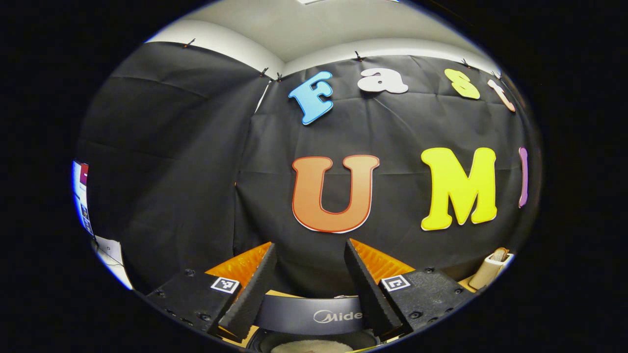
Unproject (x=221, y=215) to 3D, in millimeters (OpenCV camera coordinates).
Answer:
(-383, 178, 550)

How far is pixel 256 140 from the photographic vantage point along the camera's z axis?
659mm

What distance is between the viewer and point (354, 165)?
0.488m

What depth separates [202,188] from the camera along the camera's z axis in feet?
1.690

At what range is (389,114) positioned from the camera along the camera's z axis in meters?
0.464

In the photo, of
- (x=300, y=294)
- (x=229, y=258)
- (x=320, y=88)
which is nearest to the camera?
(x=300, y=294)

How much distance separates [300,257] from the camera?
18.53 inches

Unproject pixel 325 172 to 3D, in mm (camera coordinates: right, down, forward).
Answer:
(41, -23, 522)

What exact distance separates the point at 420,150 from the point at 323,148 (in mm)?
342

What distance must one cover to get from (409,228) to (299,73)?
99.4 centimetres

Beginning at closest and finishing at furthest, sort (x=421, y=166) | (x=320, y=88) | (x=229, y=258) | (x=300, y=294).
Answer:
1. (x=421, y=166)
2. (x=300, y=294)
3. (x=229, y=258)
4. (x=320, y=88)

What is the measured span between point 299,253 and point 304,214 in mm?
160

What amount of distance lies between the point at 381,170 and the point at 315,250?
0.357m

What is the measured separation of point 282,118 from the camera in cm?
67.3

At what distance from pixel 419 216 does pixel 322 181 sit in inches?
13.32

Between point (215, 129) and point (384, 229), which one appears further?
point (215, 129)

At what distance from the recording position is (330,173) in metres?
0.515

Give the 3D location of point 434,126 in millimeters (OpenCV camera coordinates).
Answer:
(406, -197, 375)

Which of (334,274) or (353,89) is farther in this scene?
(353,89)

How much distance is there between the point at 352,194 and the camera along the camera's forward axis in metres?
0.466

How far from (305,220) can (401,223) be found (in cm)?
30.5

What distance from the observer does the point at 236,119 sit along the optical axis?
25.66 inches

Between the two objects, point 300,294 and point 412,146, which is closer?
point 412,146
